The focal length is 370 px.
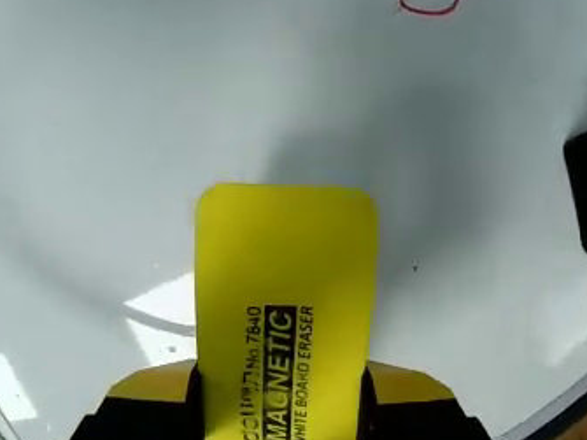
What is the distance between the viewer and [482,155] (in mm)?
164

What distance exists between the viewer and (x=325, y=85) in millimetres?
160

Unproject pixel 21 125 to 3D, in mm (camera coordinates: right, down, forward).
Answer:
(-147, -50, 156)

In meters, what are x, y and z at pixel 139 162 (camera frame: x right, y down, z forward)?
(-0.072, -0.027, 0.160)

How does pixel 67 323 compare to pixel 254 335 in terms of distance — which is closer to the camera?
pixel 254 335

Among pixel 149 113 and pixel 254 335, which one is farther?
pixel 149 113

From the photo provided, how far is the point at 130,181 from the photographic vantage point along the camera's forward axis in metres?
0.161

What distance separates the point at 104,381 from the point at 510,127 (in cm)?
25.3

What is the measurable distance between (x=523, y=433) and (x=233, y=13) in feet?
0.985

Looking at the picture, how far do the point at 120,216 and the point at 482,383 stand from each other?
0.210m

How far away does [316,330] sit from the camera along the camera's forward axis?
8.8cm

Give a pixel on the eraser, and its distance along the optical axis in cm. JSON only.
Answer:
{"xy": [281, 302], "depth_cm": 8.8}

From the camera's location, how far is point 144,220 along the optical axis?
16.2 centimetres

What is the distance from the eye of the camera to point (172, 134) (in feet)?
0.524

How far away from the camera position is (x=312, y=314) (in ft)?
0.290

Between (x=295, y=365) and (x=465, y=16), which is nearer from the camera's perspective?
(x=295, y=365)

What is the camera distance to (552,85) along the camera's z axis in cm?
16.2
